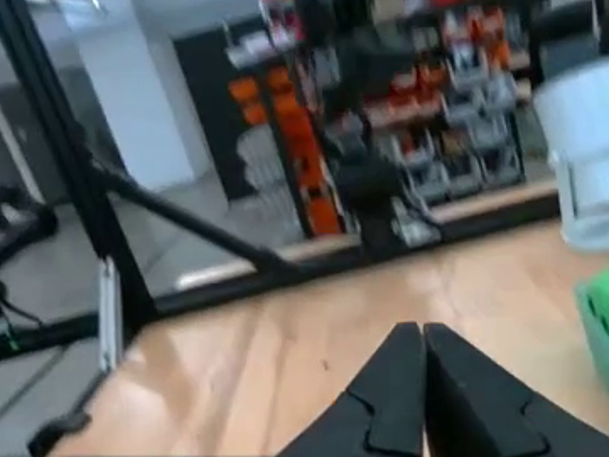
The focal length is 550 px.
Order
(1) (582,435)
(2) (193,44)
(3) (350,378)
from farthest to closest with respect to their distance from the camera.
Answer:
(2) (193,44) → (3) (350,378) → (1) (582,435)

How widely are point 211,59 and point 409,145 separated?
104.55 inches

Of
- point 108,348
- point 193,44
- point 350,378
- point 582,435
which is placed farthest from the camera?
point 193,44

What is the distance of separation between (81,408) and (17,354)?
0.30m

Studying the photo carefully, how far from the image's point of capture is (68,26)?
4912mm

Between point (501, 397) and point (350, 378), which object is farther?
point (350, 378)

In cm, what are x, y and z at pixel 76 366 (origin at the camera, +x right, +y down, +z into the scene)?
(-29.4, 18.1, 74.1)

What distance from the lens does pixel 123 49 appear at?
488.4 centimetres

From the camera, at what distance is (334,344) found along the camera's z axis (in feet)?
1.91

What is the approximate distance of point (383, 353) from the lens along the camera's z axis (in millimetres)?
89

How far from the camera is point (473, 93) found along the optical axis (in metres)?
2.28

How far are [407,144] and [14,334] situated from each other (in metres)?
1.83

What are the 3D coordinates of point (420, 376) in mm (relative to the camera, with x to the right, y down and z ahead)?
(17, 22, 78)

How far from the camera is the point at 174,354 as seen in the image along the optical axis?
0.68 meters

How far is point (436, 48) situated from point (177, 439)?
6.982 feet

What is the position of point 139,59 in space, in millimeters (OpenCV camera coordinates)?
(-1378, -1422, 4878)

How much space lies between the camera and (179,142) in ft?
16.35

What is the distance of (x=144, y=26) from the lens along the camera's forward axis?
4.79m

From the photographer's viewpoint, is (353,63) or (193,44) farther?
(193,44)

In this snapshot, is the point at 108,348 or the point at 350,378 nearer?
the point at 350,378

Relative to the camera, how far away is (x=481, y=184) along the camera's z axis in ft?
7.73

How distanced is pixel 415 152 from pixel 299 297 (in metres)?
1.77

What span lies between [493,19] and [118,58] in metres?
3.60
